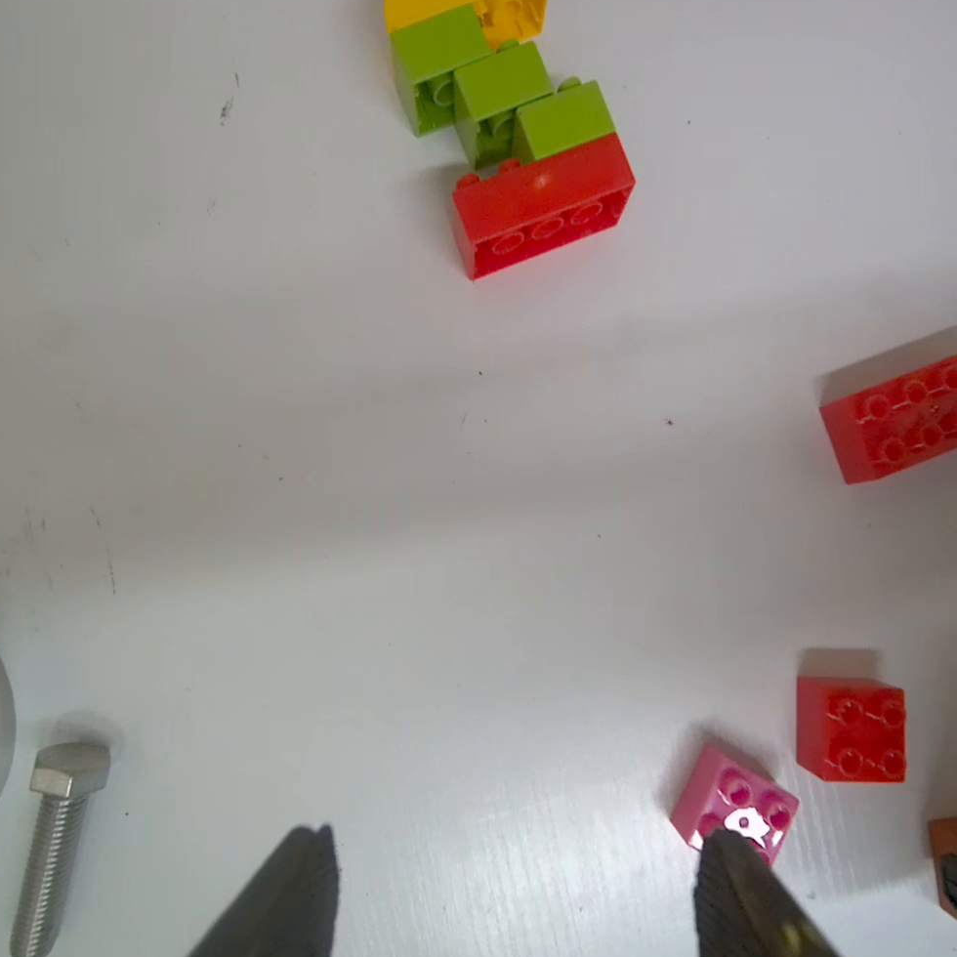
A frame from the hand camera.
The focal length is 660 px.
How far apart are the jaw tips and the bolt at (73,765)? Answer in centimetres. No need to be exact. 20cm
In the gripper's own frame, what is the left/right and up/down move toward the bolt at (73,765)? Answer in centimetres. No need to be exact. 15cm to the left, 9cm down
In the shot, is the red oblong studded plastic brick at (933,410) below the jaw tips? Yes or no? no
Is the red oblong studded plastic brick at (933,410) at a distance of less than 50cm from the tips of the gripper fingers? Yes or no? yes
